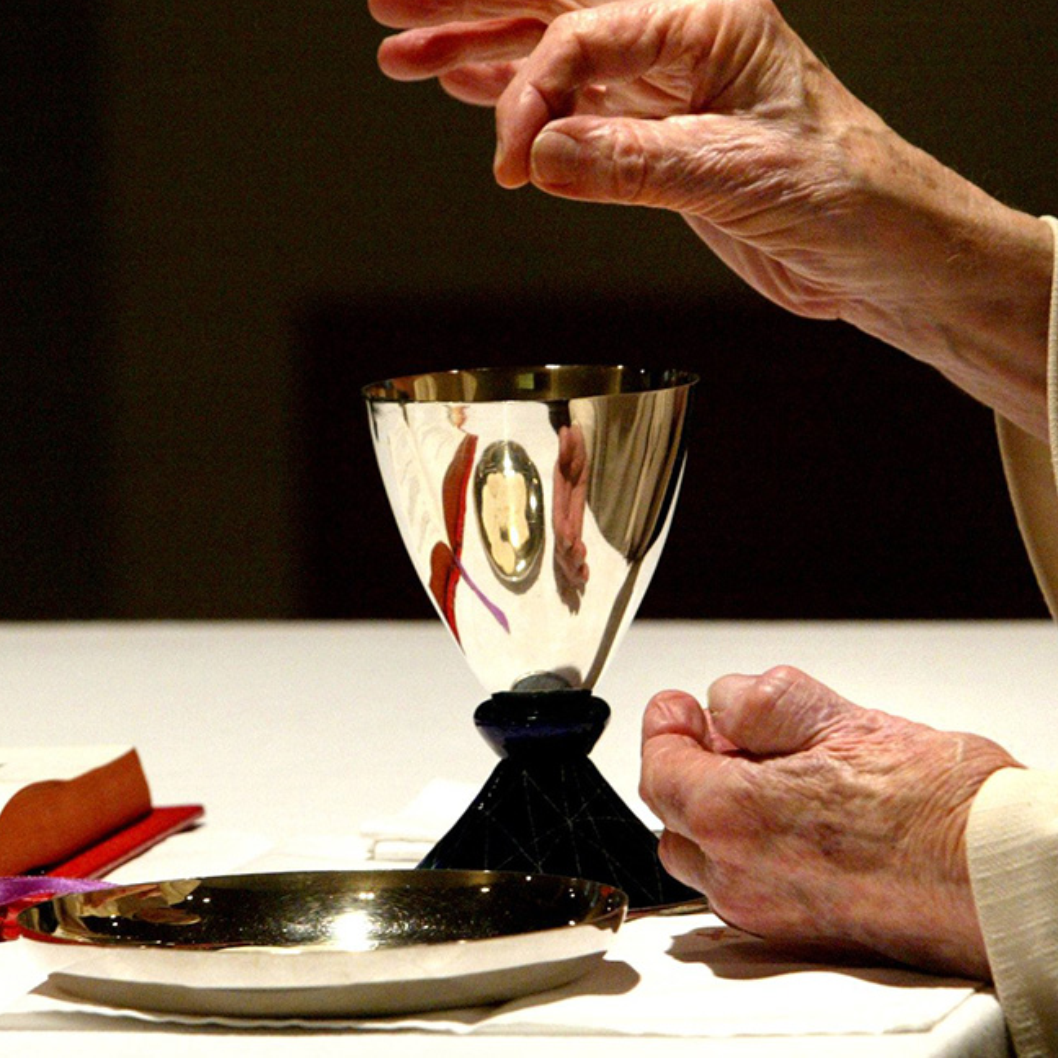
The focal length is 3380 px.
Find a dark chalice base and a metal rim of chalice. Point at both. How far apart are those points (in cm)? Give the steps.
Dark chalice base: at (555, 804), depth ≈ 104.3 cm
Metal rim of chalice: at (528, 384), depth ≈ 109.3 cm
Gap across the image ≈ 13.1 cm
Depth gap = 109.3 − 104.3 = 5.0 cm
Distance = √(gap across the image² + depth gap²) = √(13.1² + 5.0²) = 14.0 cm
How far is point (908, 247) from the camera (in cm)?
113.4
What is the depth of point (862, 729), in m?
0.982
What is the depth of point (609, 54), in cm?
105.8
